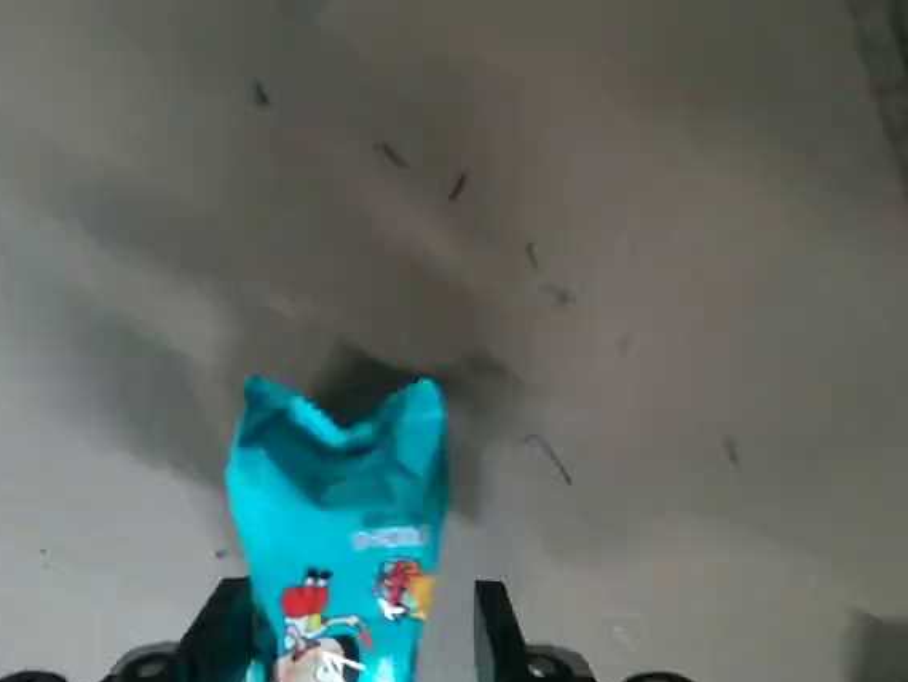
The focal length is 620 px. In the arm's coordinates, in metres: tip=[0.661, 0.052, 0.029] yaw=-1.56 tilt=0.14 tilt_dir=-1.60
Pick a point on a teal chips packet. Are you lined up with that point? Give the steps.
Teal chips packet: pixel (343, 510)
Where the gripper would land: (365, 602)
Error right in the image ≈ -0.006 m
Error up in the image ≈ 0.031 m
Image right, in the arm's axes = (cos(yaw), sin(yaw)) = (cos(-1.56), sin(-1.56)) = (0.011, -1.000)
Image up, in the arm's axes = (-sin(yaw), cos(yaw)) = (1.000, 0.011)
Move = error right × image right + error up × image up = -0.006 × (0.011, -1.000) + 0.031 × (1.000, 0.011) = (0.031, 0.006) m
Target = tip + move = (0.661, 0.052) + (0.031, 0.006) = (0.692, 0.058) m
Distance to move = √(0.031² + 0.006²) = 0.032 m
Lined up (within 0.02 m)? 0.032 ≥ 0.02, so no
